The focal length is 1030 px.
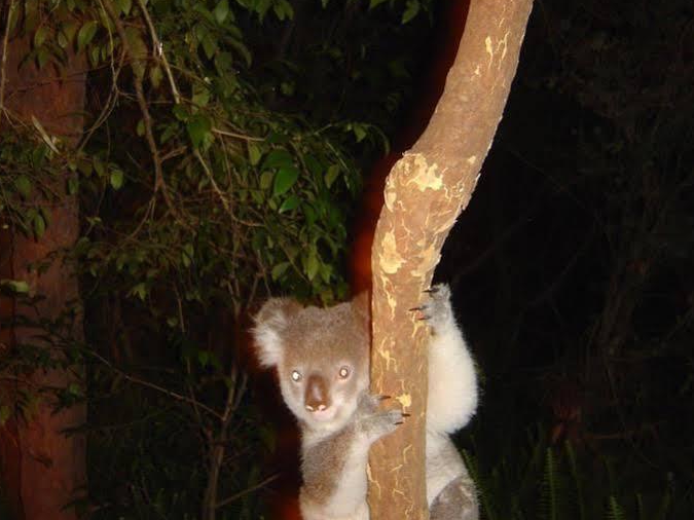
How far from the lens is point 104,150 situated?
4.19 meters

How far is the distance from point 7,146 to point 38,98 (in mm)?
1161

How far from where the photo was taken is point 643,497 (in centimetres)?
565

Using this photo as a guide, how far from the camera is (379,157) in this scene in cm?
675

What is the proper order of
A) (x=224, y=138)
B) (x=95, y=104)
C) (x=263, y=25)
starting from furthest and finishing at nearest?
(x=263, y=25) > (x=95, y=104) > (x=224, y=138)

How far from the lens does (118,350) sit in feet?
24.7

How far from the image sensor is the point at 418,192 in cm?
191

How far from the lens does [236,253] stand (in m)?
3.62

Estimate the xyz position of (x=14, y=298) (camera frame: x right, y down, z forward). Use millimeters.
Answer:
(-1460, 170, 4511)

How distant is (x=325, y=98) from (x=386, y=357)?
422 cm

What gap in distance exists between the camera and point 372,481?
7.41 ft

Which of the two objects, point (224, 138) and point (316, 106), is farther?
point (316, 106)

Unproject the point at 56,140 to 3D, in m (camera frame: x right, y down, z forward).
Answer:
(-0.96, -0.40, 3.40)

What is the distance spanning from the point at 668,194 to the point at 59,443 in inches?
166

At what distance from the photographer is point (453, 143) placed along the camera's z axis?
6.17 ft

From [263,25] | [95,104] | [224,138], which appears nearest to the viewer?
[224,138]

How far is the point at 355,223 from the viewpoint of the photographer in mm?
5411

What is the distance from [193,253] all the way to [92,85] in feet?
6.99

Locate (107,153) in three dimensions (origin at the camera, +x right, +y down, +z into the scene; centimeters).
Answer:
(-93, -41, 400)

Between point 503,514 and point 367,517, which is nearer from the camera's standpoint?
point 367,517

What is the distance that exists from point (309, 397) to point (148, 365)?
331 centimetres

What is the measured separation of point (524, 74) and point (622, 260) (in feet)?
5.85

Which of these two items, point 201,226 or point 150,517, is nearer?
point 201,226
